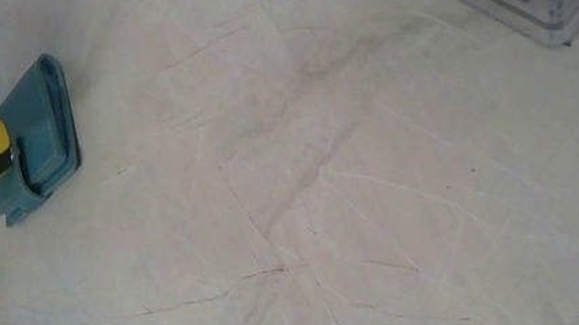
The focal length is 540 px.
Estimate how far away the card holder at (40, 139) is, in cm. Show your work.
True size ~ 9.8 cm
Opposite edges: (34, 209), (39, 56)
Apparent size = sqrt((39 - 34)**2 + (209 - 56)**2) = 153 px
Depth = focal length * true size / apparent size = 540 * 9.8 / 153 = 34.6 cm
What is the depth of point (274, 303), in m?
0.231
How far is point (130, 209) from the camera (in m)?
0.298
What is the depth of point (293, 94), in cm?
22.5
